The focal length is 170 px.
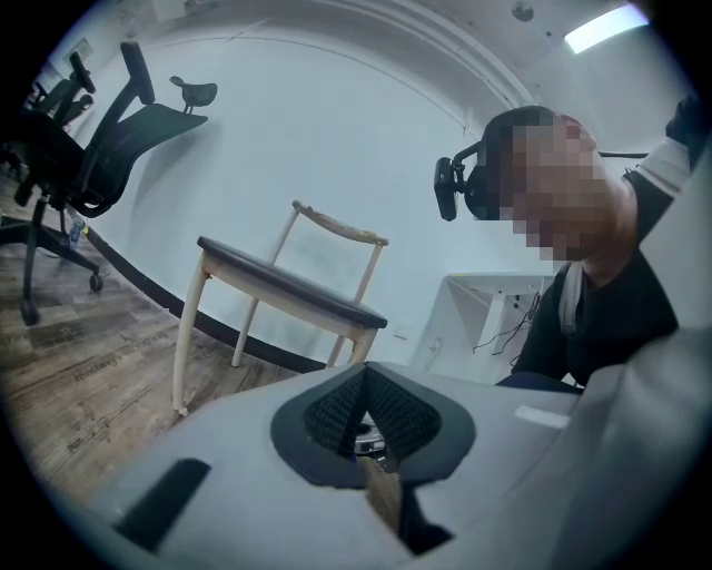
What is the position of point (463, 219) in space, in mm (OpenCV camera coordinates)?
(706, -434, 1002)

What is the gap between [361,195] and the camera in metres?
0.80

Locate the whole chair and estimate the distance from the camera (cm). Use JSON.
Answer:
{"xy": [290, 291], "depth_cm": 25.1}

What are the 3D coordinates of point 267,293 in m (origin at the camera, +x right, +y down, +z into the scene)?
(-0.154, 0.017, 0.258)

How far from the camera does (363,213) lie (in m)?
0.80

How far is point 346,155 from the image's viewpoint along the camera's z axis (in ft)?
2.54

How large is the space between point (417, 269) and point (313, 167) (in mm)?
772

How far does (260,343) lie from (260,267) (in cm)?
59.0

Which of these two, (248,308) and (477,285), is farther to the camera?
(477,285)

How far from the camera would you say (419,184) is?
2.954 ft

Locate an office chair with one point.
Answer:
(95, 157)

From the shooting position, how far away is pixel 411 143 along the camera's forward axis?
888mm

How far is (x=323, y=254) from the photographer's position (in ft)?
2.47

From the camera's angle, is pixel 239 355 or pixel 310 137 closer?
pixel 239 355

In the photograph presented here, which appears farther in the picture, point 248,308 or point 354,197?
point 354,197

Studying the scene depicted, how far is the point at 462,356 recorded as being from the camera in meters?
1.03

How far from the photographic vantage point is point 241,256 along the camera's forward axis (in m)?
0.24

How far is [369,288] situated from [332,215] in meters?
0.40

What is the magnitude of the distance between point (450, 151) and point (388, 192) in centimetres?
74.1
